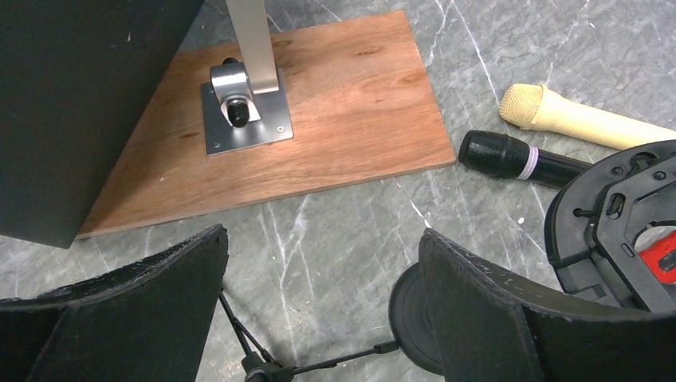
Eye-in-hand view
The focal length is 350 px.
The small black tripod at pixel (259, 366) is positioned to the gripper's left.
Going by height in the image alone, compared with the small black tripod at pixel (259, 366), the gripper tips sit higher.
